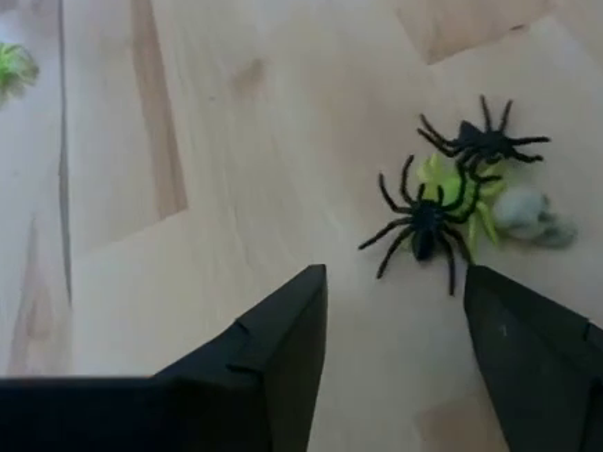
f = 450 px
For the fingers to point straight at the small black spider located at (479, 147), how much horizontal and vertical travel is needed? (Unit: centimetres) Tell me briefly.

2 centimetres to the right and 3 centimetres up.

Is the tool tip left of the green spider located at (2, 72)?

No

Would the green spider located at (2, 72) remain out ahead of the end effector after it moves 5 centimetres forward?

Yes

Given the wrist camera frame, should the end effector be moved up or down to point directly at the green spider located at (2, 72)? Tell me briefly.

In the picture, up.

